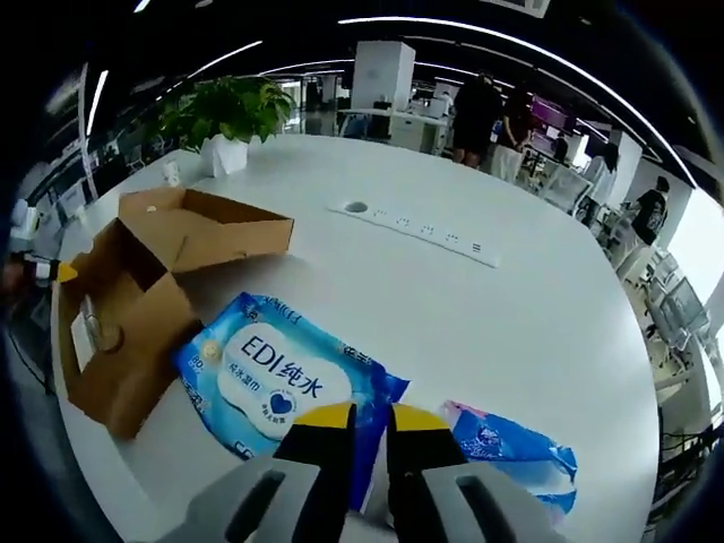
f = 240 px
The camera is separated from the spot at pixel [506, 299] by 0.28 metres.
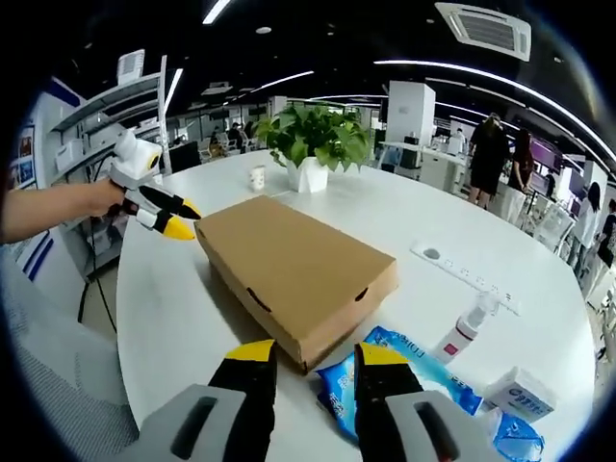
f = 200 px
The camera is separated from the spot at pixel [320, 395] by 0.17 metres.
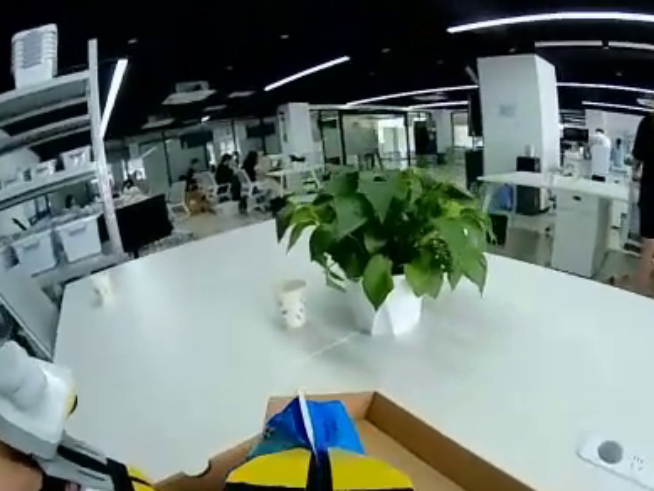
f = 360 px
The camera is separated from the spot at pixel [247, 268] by 1.13 metres.
